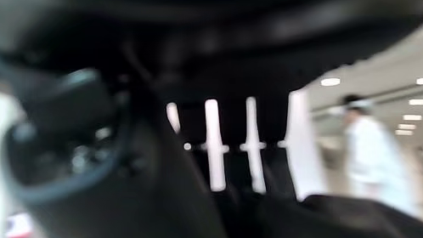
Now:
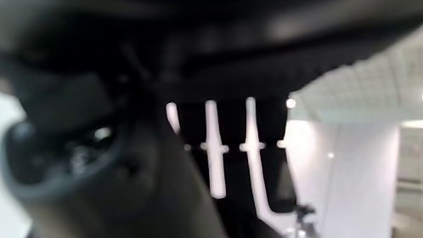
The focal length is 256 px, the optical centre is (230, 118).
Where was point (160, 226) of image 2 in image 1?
on the gripper
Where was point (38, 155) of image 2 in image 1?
on the gripper
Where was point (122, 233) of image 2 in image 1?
on the gripper
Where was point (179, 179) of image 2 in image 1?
on the gripper
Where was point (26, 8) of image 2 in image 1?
on the gripper
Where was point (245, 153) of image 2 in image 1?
on the gripper
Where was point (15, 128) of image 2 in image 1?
on the gripper
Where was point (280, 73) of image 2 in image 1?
on the gripper
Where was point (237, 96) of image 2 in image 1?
on the gripper
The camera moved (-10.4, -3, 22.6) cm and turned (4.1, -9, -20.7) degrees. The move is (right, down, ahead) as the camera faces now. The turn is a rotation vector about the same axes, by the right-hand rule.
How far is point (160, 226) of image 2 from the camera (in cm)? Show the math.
Same point in image 1: it moves with the camera, so can't triangulate
Depth ~ 6.0 cm
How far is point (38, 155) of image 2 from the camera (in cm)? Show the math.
Same point in image 1: it moves with the camera, so can't triangulate
Depth ~ 5.5 cm
